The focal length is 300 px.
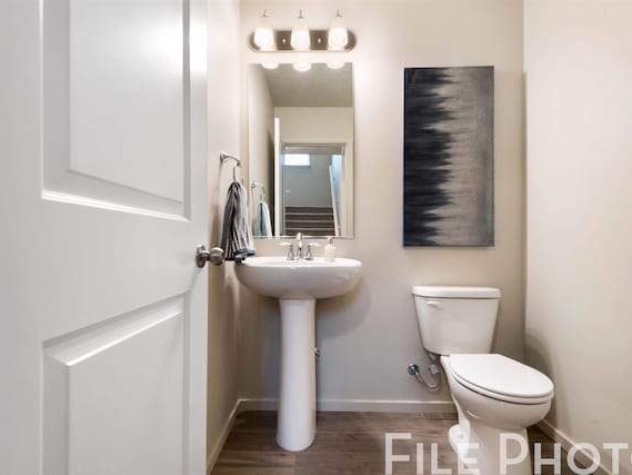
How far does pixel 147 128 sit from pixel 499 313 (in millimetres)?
1820

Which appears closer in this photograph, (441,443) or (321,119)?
(441,443)

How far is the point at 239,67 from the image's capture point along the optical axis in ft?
5.38

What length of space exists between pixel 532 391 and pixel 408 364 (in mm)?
667

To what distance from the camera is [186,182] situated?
689mm

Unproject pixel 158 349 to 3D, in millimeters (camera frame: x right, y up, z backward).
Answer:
(-309, -219, -576)

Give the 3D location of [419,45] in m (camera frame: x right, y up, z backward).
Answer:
(0.56, 1.05, -1.64)

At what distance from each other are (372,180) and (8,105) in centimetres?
151

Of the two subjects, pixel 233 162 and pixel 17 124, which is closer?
pixel 17 124

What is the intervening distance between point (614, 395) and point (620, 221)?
0.64 metres

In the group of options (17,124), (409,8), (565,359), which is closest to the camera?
(17,124)

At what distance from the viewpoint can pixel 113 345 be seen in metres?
0.46

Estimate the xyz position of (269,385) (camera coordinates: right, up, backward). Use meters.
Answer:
(-0.26, -0.82, -1.65)

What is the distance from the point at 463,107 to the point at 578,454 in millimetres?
1672

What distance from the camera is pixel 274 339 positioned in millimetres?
1657

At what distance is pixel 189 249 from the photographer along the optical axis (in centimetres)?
70

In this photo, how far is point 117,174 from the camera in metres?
0.46

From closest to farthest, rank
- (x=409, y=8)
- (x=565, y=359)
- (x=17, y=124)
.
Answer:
(x=17, y=124) < (x=565, y=359) < (x=409, y=8)

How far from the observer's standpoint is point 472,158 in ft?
5.33

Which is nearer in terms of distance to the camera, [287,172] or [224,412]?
[224,412]

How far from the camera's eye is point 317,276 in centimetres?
120

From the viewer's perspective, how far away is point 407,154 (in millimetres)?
1631

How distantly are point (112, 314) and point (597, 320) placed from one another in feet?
5.35
